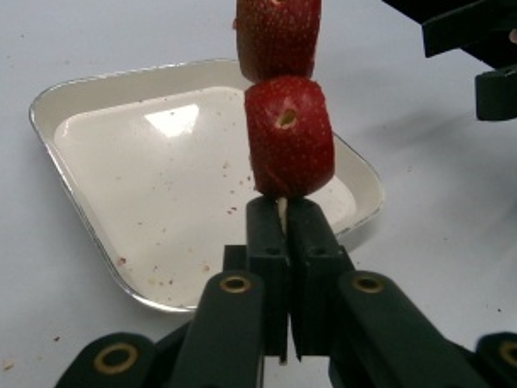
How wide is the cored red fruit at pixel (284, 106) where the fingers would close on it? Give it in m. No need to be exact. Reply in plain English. About 0.02 metres across.
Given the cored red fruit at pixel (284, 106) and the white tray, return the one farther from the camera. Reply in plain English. I think the white tray.
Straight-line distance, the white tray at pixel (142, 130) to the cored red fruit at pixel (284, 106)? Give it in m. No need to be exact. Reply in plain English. Roughly 0.14 metres.
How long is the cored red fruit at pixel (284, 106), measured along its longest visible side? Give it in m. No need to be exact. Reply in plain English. 0.03 metres end to end.
